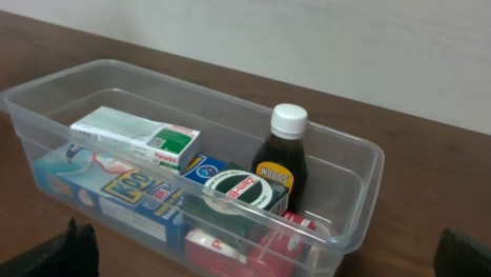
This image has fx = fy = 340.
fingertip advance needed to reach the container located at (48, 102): 0.241 m.
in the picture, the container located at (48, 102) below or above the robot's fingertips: Above.
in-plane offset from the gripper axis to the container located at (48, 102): Left 0.216 m, then down 0.044 m.
